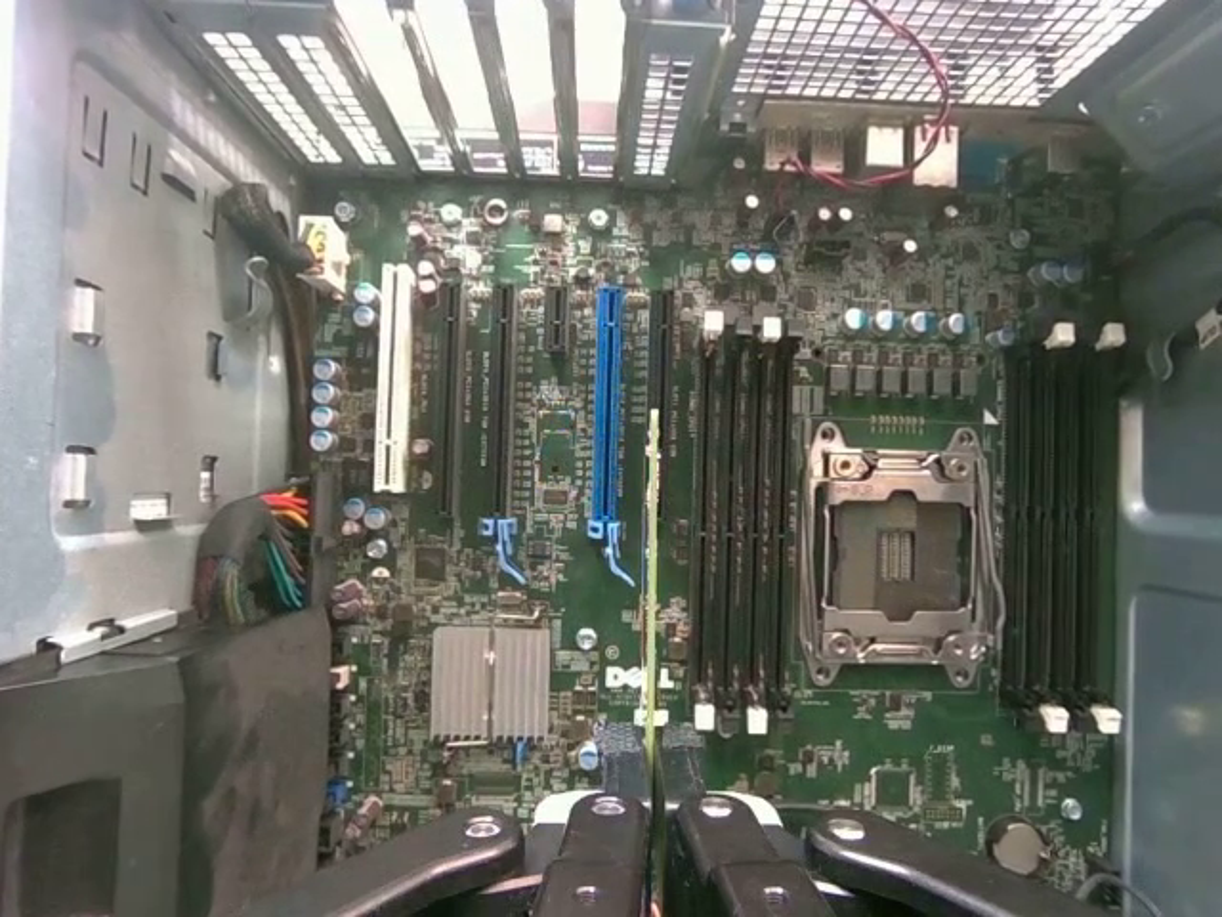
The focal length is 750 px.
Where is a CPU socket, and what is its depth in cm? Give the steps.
Pixel: (888, 562)
Endpoints: (894, 449), (894, 663)
Apparent size = 663 - 449 = 214 px
Physical size: about 8.4 cm
Depth = focal length * physical size / apparent size = 750 * 8.4 / 214 = 29.4 cm
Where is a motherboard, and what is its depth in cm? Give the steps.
Pixel: (808, 342)
Endpoints: (334, 517), (1109, 525)
Apparent size = sqrt((1109 - 334)^2 + (525 - 517)^2) = 775 px
Physical size: about 30.7 cm
Depth = focal length * physical size / apparent size = 750 * 30.7 / 775 = 29.7 cm
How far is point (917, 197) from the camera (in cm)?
29.8
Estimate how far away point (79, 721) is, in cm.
15.7
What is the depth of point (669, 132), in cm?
25.4
